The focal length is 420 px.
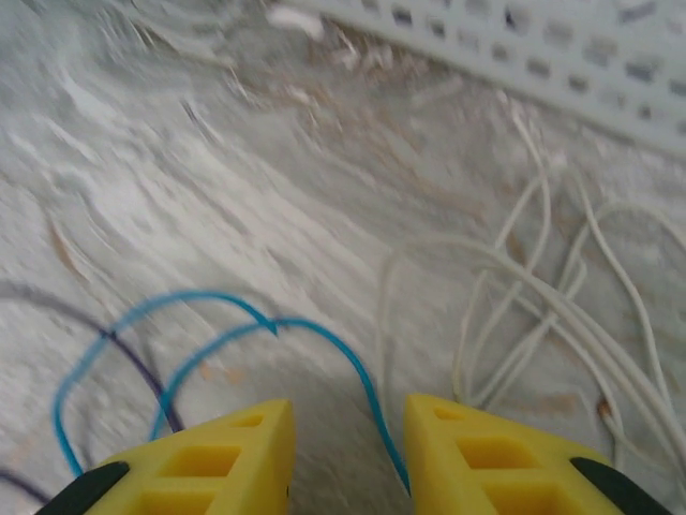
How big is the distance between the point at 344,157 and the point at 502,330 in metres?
0.068

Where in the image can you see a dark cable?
(138, 362)

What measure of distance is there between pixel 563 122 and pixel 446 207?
51 mm

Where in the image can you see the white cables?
(536, 322)

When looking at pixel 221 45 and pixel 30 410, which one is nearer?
pixel 30 410

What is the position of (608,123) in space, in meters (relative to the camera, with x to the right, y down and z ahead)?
(0.078, -0.040, 0.123)

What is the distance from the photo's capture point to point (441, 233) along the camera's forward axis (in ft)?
0.396

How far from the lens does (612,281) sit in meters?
0.115

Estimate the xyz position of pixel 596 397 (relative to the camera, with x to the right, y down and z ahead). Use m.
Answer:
(0.064, 0.035, 0.105)

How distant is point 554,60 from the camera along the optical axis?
120mm

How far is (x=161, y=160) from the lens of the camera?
130 millimetres

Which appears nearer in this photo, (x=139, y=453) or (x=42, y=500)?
(x=139, y=453)

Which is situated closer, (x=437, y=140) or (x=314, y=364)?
(x=314, y=364)

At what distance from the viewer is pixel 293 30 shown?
148 millimetres

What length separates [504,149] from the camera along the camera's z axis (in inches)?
5.12

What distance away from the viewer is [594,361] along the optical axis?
0.108 meters

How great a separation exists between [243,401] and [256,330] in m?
0.018

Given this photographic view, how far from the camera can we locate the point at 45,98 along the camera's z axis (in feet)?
0.457

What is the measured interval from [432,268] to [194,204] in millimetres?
72
